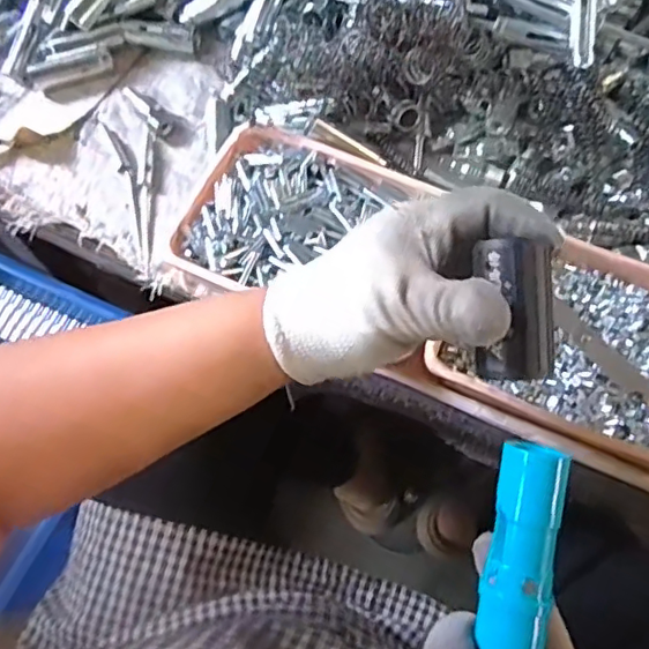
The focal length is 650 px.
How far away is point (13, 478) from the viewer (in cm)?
33.3

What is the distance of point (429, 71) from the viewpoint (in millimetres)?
503

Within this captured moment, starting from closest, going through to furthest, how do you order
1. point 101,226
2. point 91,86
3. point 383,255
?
point 383,255 < point 101,226 < point 91,86

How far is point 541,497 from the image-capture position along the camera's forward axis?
283 millimetres

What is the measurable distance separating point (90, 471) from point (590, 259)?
1.206 feet

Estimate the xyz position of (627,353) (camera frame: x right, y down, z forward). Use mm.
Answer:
(220, 21, 463)

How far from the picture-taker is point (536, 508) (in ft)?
0.930

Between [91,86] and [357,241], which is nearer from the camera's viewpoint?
[357,241]

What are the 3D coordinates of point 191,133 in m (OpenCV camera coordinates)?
(-0.115, -0.165, 0.555)

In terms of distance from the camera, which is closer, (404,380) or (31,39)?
(404,380)

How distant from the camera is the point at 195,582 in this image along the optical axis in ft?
1.749

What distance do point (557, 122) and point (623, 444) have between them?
25.6 cm

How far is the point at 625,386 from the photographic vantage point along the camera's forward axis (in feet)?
1.468

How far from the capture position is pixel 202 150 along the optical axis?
21.48 inches

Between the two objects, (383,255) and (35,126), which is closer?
(383,255)

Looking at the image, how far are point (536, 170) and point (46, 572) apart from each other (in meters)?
0.561

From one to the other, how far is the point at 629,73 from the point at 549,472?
385 mm

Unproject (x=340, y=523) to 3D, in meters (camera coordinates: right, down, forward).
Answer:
(0.024, 0.303, 0.998)

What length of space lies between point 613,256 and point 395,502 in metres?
0.562

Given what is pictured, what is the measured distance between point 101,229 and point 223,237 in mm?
115

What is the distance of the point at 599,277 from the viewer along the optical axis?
18.61 inches

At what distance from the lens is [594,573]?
0.596m

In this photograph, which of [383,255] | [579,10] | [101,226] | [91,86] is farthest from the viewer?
[91,86]
